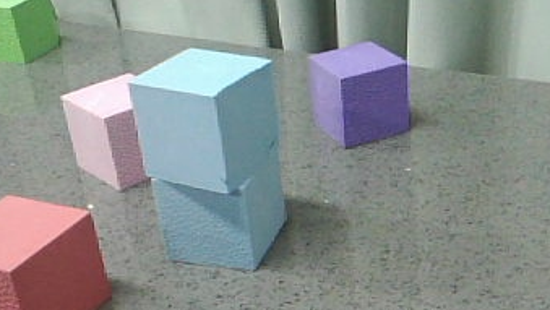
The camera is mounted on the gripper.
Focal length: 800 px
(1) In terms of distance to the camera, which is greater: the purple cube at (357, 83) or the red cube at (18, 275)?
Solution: purple cube
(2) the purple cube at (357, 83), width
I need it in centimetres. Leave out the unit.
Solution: 7.8
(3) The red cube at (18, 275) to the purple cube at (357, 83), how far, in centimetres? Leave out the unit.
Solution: 29.5
